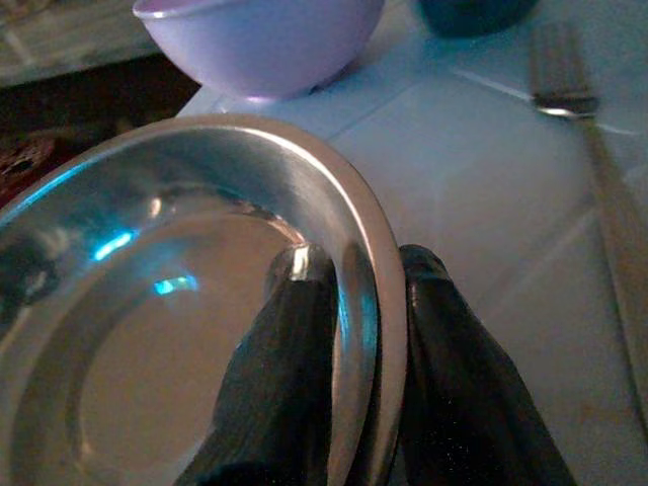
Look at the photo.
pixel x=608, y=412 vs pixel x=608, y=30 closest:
pixel x=608, y=412
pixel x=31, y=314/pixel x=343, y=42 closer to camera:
pixel x=31, y=314
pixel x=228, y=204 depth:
15.9 cm
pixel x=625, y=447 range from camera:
8.2 cm
